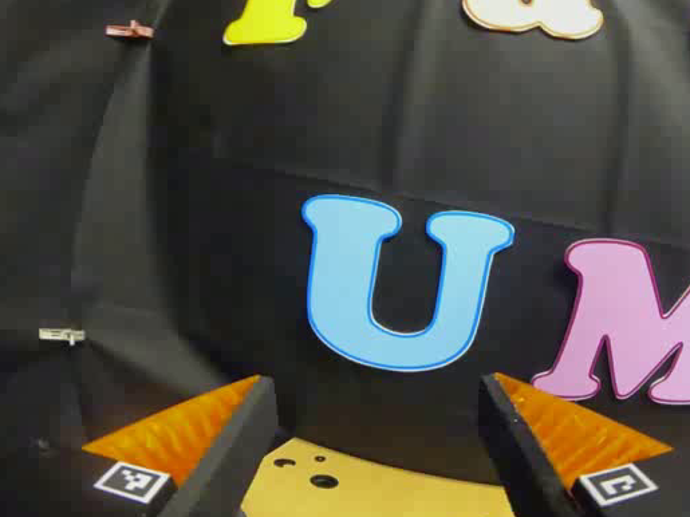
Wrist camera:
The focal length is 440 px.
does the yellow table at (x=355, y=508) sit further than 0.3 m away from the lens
yes
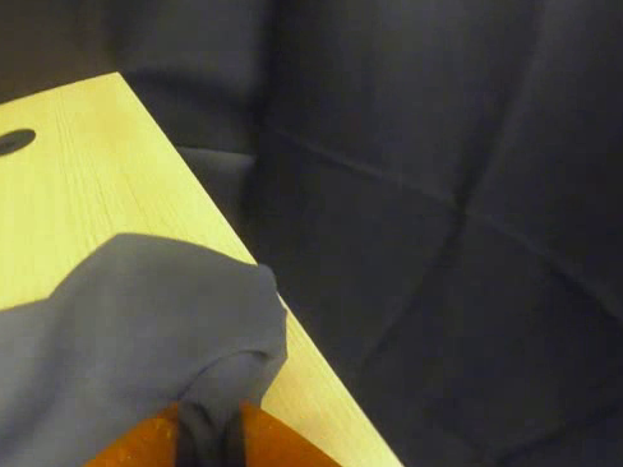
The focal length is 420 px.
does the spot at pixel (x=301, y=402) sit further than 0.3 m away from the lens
no
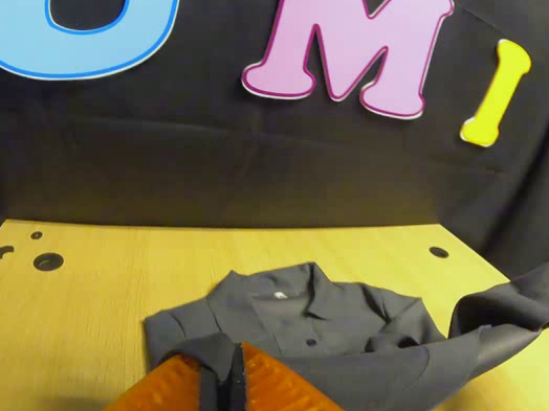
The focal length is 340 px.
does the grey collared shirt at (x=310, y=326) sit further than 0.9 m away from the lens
no
